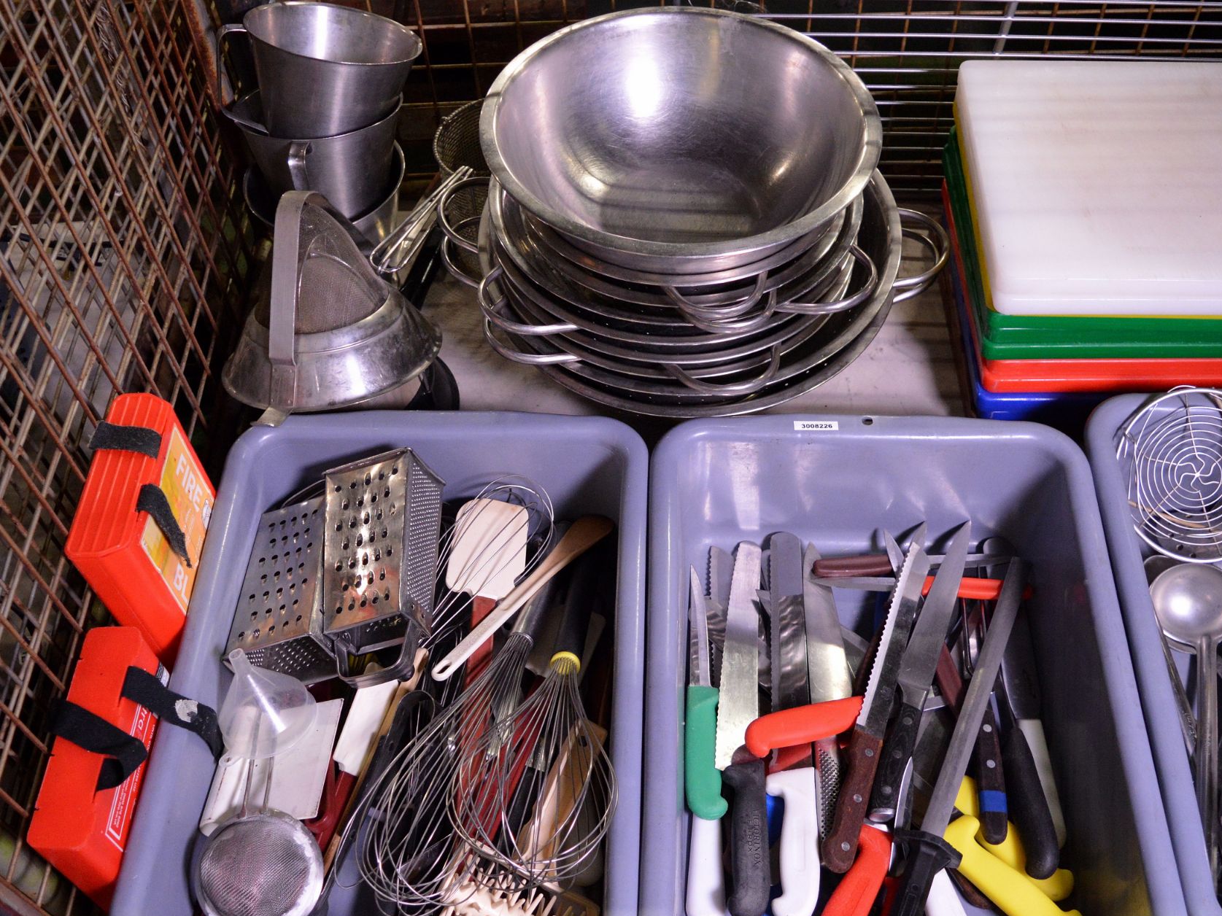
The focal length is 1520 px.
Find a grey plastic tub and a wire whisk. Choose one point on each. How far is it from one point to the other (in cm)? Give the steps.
Grey plastic tub: pixel (1072, 681), depth ~ 122.9 cm
Wire whisk: pixel (543, 769), depth ~ 117.3 cm
Offset in the image plane ~ 42.8 cm
Depth offset = 122.9 - 117.3 = 5.6 cm
Total distance = sqrt(offset in the image plane**2 + depth offset**2) = sqrt(42.8**2 + 5.6**2) = 43.2 cm
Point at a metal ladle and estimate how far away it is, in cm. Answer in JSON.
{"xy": [1202, 628], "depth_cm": 127.3}
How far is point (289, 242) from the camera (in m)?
1.134
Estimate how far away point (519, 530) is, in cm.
129.6
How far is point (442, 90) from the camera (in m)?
1.533
